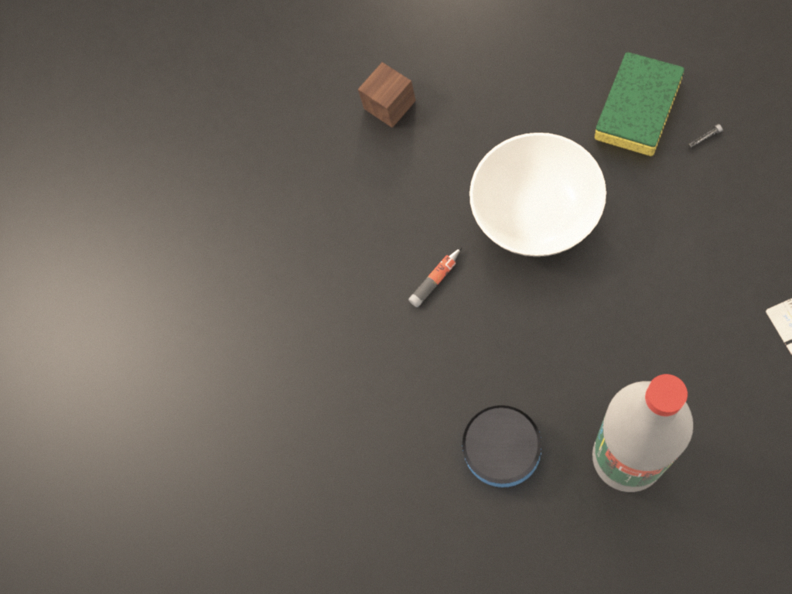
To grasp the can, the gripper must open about 8.3 cm.
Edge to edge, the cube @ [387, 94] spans 6.3 cm.
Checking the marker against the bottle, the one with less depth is the bottle.
